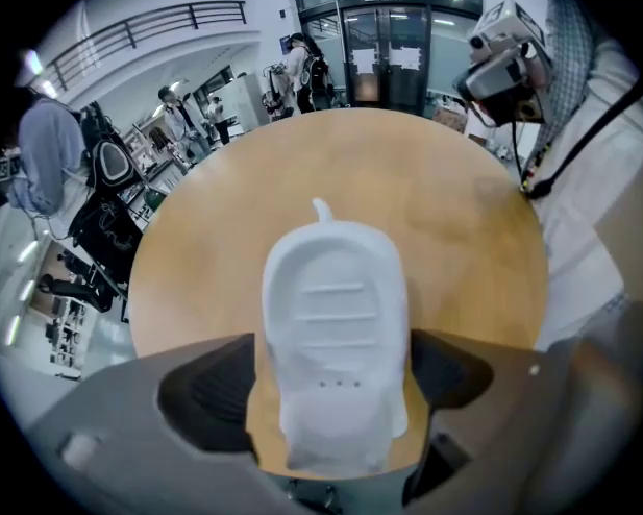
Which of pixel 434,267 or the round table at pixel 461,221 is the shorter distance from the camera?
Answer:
Pixel 434,267
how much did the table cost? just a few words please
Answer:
can't tell from the photo
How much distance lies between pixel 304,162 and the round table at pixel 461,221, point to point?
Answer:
About 30 centimeters
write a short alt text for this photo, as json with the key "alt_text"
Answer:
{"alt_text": "fisheye view of a gripper at a ridged plastic object over a round table, with people standing in the background"}
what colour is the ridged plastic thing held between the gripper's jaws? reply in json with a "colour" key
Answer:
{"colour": "white"}
